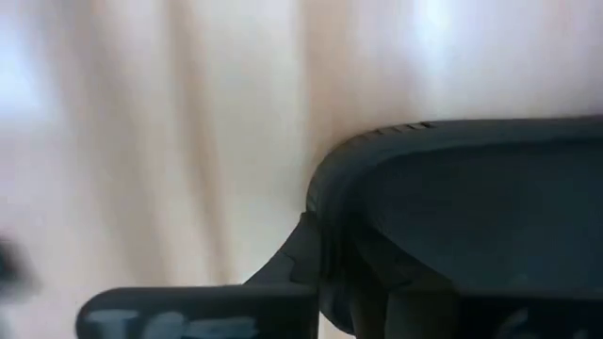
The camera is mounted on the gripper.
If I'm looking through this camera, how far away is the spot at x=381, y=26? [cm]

I'd say 9.8 centimetres.

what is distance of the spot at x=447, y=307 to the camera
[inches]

I'd say 1.5 inches.

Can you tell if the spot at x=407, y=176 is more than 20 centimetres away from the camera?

No

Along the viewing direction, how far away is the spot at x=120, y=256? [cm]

I'd say 12.0 centimetres.

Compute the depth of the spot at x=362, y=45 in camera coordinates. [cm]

It's 9.9 centimetres away.

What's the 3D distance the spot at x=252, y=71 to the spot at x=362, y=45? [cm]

It's about 3.7 centimetres.

